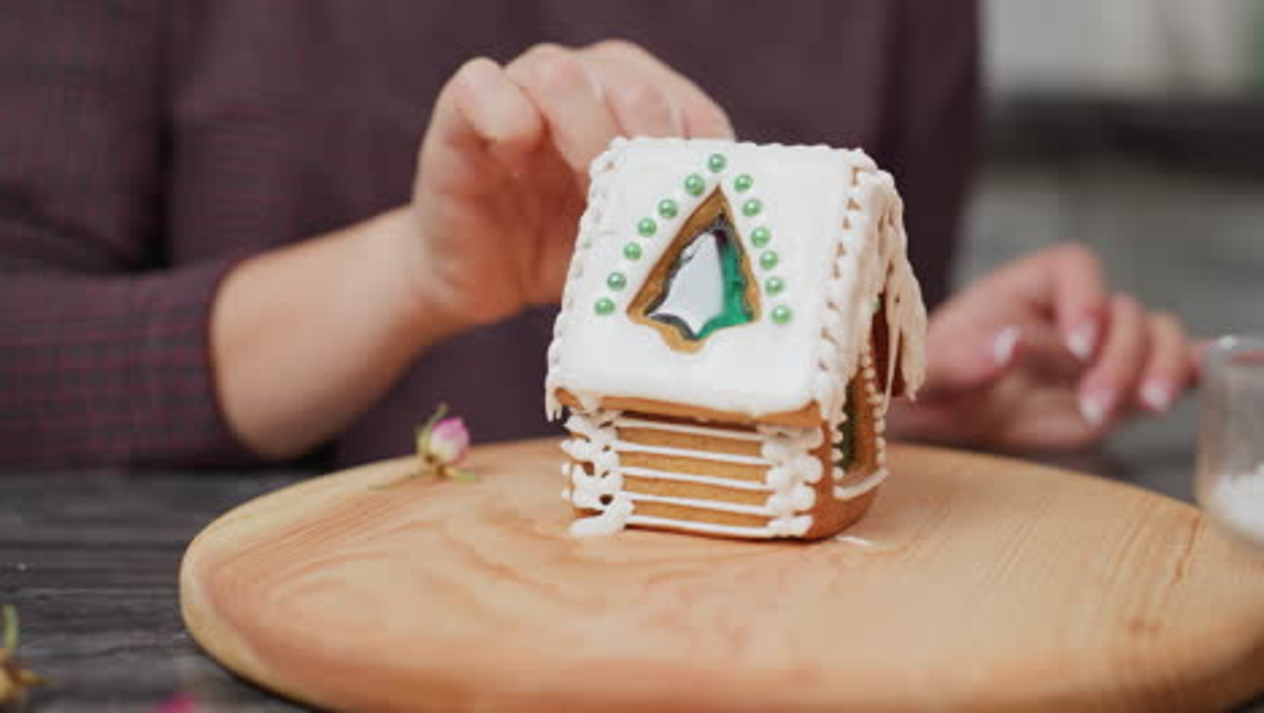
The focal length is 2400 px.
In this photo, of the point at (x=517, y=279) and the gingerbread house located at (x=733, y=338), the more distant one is the point at (x=517, y=279).
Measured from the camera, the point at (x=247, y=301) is 45in away.
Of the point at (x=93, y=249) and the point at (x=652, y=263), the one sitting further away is the point at (x=93, y=249).
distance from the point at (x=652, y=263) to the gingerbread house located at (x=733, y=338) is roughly 2in
